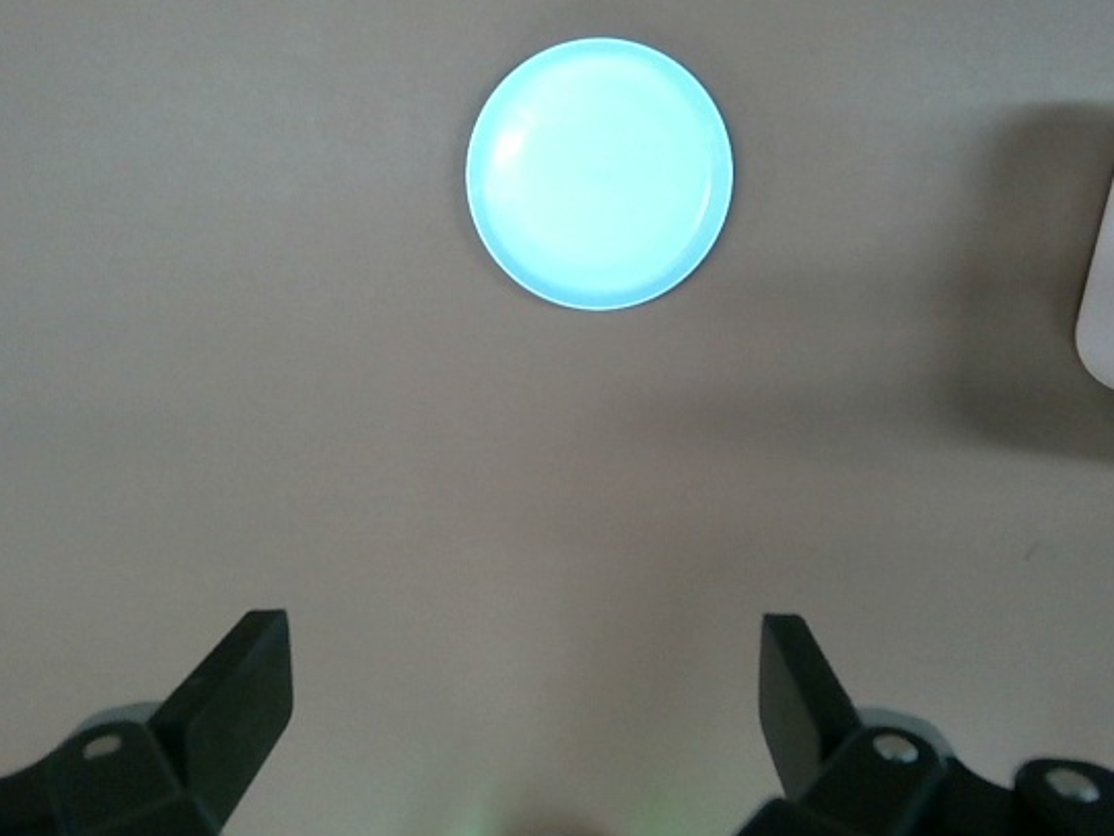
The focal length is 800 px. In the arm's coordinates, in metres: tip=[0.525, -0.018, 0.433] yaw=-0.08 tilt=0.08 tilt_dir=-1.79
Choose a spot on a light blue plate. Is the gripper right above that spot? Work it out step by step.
Light blue plate: pixel (600, 171)
Spot straight below the gripper: (567, 342)
Offset right in the image ≈ 0.025 m
Offset up in the image ≈ 0.122 m
Image right, in the arm's axes = (cos(yaw), sin(yaw)) = (cos(-0.08), sin(-0.08)) = (0.997, -0.080)
Image up, in the arm's axes = (-sin(yaw), cos(yaw)) = (0.080, 0.997)
Move = offset right · image right + offset up · image up = 0.025 · (0.997, -0.080) + 0.122 · (0.080, 0.997) = (0.035, 0.120) m
New position = tip + move = (0.525, -0.018) + (0.035, 0.120) = (0.560, 0.102) m
Distance to move = √(0.035² + 0.120²) = 0.125 m
Lined up (within 0.02 m)? 0.125 ≥ 0.02, so no
